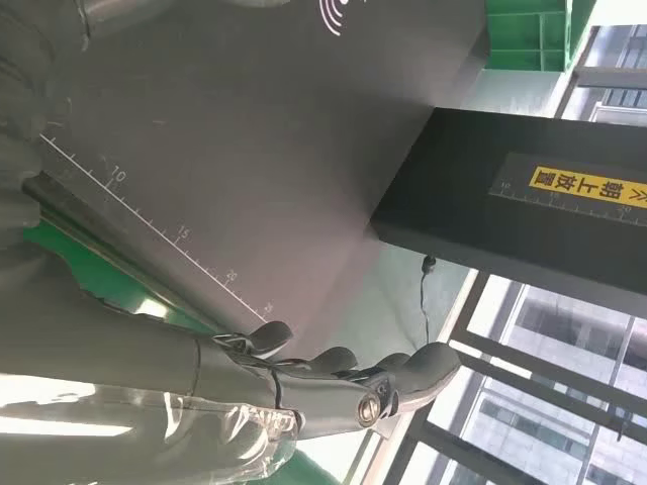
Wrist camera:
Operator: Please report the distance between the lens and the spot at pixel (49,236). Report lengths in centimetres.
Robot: 19.0
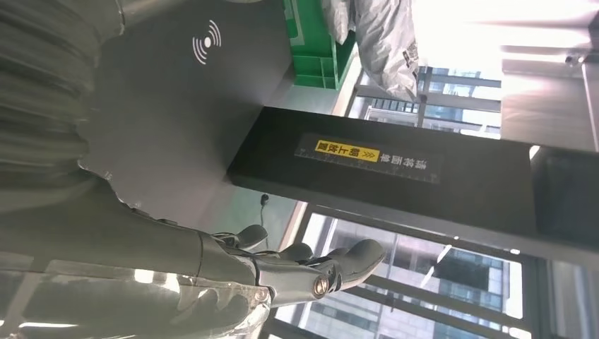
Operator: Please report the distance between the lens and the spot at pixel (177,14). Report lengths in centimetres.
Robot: 30.6
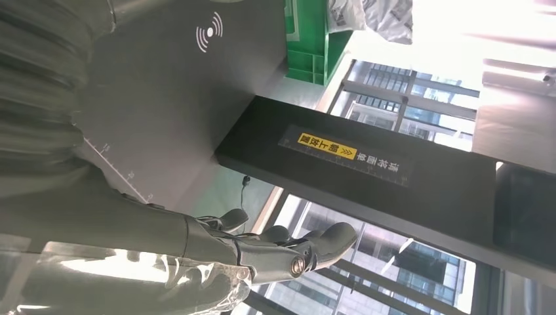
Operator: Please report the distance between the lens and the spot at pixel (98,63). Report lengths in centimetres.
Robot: 23.7
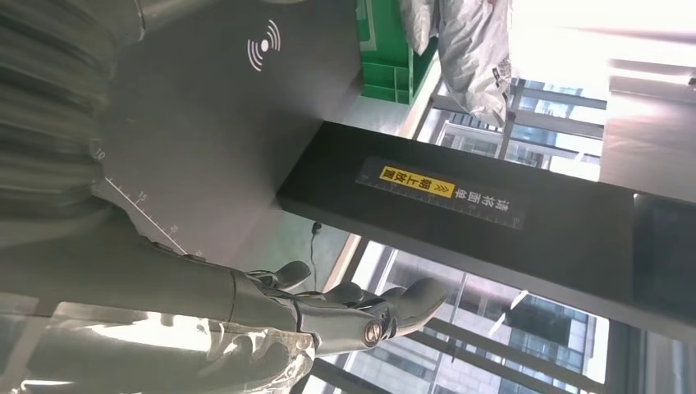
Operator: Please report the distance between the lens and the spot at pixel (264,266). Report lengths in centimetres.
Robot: 46.5
